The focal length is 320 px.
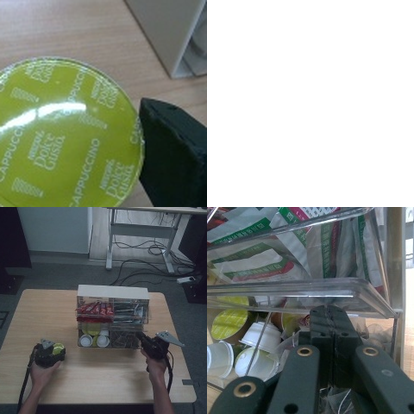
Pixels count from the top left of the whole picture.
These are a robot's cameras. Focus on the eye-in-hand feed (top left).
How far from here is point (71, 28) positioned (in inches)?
7.10

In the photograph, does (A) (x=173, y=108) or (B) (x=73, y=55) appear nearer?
(A) (x=173, y=108)

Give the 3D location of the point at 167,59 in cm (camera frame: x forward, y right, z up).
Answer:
(17.6, 3.1, 2.2)

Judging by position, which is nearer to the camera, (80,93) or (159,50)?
(80,93)

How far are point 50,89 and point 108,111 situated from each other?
17 millimetres

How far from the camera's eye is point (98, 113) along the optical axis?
0.091 metres

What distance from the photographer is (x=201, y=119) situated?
0.547 ft

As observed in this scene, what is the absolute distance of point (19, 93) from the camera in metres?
0.087

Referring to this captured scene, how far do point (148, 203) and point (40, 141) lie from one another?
6.7 centimetres

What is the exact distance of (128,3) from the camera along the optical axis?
0.202 m

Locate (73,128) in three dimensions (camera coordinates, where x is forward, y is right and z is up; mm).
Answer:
(88, -8, -7)

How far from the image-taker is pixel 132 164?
0.090 m

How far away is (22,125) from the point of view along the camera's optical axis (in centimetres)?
8.5

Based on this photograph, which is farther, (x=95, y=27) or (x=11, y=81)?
(x=95, y=27)

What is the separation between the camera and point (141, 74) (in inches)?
6.82
